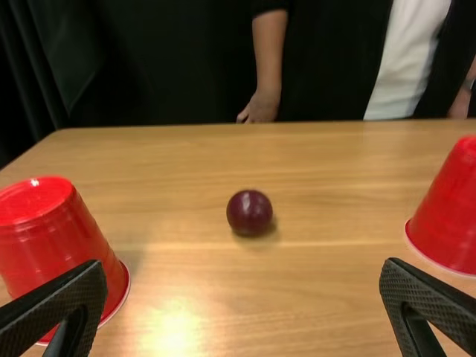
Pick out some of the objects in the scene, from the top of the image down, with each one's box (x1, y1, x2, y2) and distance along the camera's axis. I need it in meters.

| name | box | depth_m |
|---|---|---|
| black curtain | [0, 0, 256, 165] | 0.608 |
| red plastic cup | [405, 136, 476, 275] | 0.280 |
| red plastic cup | [0, 177, 130, 327] | 0.202 |
| dark purple ball | [227, 190, 273, 236] | 0.313 |

